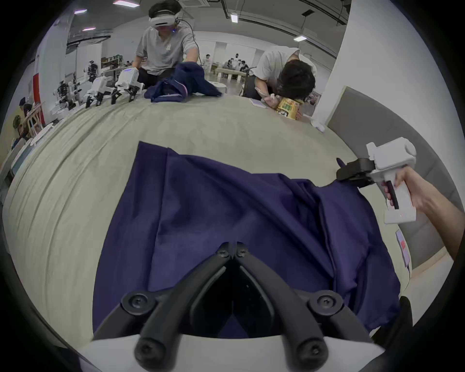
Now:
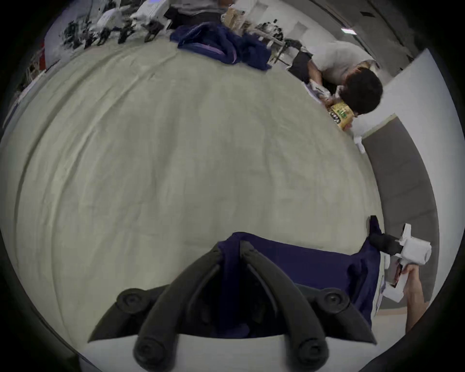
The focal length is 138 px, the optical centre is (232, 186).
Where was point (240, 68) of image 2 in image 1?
[193, 102]
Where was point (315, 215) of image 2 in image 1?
[245, 161]
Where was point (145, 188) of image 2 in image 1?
[134, 156]
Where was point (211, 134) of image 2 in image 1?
[167, 134]
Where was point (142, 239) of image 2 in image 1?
[128, 173]
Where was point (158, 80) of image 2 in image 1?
[141, 119]
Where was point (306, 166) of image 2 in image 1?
[236, 138]
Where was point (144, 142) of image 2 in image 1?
[135, 142]
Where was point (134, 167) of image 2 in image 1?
[130, 150]
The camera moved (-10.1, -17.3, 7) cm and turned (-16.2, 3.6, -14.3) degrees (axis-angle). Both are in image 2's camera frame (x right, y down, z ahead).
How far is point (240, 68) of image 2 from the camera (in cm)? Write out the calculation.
Same point in image 1: (193, 102)
Lens distortion: too large to triangulate
Estimated depth ≈ 28.3 cm
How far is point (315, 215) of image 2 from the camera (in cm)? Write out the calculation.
Same point in image 1: (245, 161)
Lens distortion: too large to triangulate
Estimated depth ≈ 19.6 cm
